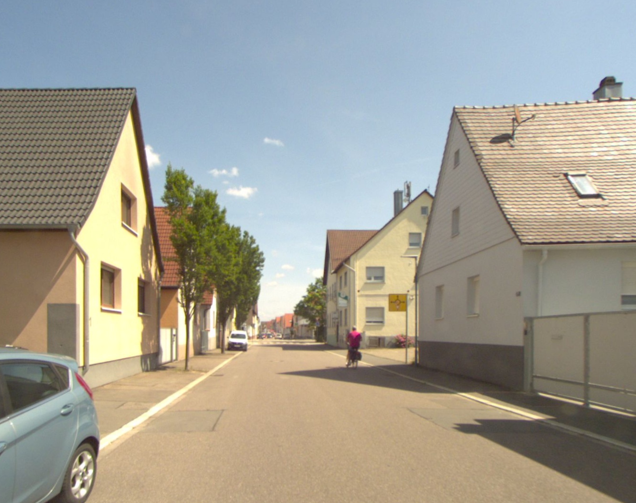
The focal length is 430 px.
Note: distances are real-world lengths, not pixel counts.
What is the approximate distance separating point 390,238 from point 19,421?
37513 millimetres

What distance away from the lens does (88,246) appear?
10649 mm

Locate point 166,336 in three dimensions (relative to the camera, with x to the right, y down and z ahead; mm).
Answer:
(-7300, 3992, 19456)

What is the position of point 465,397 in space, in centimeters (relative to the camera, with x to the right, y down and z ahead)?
(384, 390, 1152)

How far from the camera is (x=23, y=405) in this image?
331cm

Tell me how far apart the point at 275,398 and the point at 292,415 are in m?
2.38

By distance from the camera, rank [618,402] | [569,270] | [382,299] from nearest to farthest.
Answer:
[618,402]
[569,270]
[382,299]

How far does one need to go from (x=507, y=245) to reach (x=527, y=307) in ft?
6.16

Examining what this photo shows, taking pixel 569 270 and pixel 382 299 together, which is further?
pixel 382 299

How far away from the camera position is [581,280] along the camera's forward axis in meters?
11.8

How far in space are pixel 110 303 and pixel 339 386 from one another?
302 inches

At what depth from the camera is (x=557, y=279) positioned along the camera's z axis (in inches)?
464

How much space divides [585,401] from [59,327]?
38.2ft

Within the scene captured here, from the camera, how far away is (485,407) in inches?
396

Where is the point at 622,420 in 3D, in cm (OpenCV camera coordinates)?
(547, 311, 819)

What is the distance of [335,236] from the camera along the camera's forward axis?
53.0 meters

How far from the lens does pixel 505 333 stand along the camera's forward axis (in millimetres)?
12341

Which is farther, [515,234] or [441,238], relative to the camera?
[441,238]

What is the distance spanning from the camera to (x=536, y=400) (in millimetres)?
10809

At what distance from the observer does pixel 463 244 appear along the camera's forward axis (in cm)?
1564

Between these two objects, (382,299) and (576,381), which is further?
(382,299)

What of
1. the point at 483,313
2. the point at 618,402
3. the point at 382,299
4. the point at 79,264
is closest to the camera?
the point at 618,402

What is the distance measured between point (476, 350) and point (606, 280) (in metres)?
3.77
